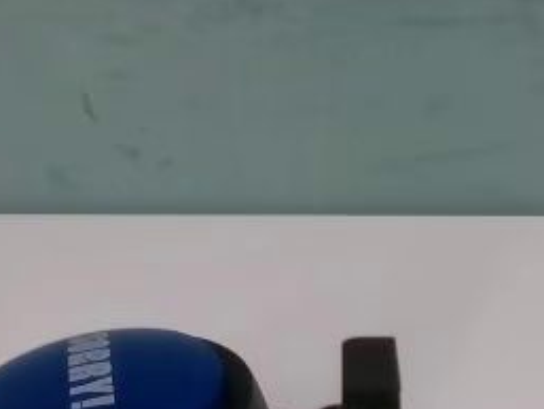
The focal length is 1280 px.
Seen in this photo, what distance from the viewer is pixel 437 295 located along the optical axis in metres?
0.439

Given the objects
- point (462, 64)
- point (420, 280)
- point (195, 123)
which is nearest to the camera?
point (420, 280)

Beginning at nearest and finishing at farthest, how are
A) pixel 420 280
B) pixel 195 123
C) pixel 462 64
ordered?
1. pixel 420 280
2. pixel 462 64
3. pixel 195 123

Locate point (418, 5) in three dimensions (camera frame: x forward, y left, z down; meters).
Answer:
(0.485, -0.056, -0.076)

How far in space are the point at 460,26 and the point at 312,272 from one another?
109 millimetres

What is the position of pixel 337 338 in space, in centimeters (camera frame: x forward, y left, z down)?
(41.9, -2.1, 4.4)

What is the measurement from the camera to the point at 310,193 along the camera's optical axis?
0.528 meters

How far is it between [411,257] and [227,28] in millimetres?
120

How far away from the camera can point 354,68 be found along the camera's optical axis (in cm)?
50.3

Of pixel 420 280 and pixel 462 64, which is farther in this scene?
pixel 462 64

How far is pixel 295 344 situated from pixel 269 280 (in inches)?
2.16

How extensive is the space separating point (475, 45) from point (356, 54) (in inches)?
1.86

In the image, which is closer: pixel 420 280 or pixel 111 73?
pixel 420 280

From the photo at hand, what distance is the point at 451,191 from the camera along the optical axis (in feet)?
1.667

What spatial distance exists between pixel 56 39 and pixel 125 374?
0.252 metres

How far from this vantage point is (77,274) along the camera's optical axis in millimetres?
498

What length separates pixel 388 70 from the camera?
1.634 feet

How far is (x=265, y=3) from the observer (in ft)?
1.655

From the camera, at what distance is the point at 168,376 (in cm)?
32.0

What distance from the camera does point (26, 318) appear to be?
0.464 m

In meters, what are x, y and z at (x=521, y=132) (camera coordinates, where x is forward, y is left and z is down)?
(0.490, -0.096, -0.028)

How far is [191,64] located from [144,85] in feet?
0.078

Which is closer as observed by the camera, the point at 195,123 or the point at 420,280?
the point at 420,280
